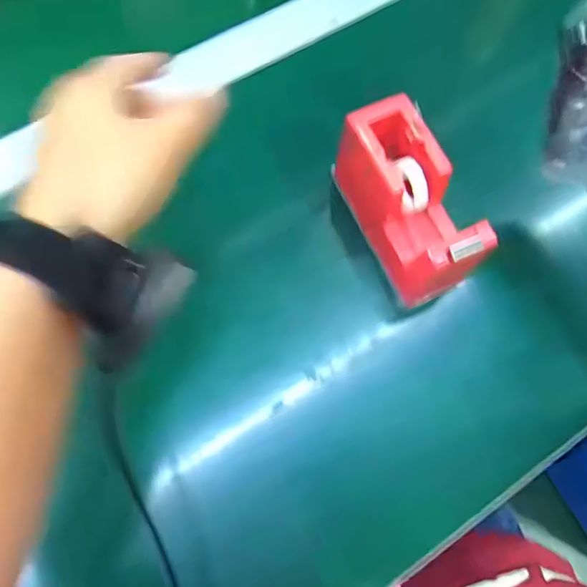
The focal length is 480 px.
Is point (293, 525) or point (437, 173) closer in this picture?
point (437, 173)

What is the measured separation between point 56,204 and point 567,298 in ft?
1.37

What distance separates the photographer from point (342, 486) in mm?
525

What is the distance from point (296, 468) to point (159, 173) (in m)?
0.42

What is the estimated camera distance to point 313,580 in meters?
0.50

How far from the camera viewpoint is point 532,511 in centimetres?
107.1

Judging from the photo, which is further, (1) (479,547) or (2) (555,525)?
(2) (555,525)

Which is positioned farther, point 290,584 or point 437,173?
point 290,584

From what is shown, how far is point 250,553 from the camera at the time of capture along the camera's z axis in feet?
1.69

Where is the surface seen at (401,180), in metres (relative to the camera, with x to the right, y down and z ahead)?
(0.073, -0.076, 0.323)

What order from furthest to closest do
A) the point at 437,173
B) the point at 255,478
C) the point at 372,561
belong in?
the point at 255,478 > the point at 372,561 > the point at 437,173

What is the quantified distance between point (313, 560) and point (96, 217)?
0.45 metres

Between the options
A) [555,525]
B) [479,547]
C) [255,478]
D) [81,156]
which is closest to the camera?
[81,156]

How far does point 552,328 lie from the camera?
1.438 feet

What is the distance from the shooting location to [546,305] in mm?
444

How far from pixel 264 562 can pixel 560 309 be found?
397 millimetres

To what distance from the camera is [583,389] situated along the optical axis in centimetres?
41.6

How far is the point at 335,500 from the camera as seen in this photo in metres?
0.52

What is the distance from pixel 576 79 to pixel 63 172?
0.921 feet

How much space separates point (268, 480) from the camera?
543 millimetres

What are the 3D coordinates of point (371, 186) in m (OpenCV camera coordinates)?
(0.056, -0.076, 0.338)

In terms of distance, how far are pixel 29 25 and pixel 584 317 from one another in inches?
34.68

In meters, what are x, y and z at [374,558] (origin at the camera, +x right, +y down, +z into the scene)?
(0.083, 0.274, 0.493)
